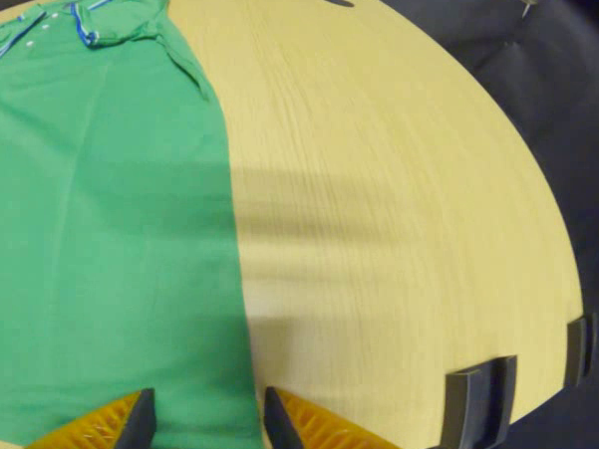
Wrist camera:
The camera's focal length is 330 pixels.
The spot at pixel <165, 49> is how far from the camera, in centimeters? ~22.9 cm.
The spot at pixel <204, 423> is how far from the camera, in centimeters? ~11.8 cm.
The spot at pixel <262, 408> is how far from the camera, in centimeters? ~13.0 cm.
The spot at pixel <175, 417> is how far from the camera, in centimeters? ~11.6 cm.
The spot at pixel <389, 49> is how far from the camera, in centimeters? ~32.8 cm.
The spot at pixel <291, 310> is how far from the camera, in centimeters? ~15.6 cm.
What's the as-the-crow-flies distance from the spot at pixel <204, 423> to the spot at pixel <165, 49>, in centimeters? ~31.4 cm.
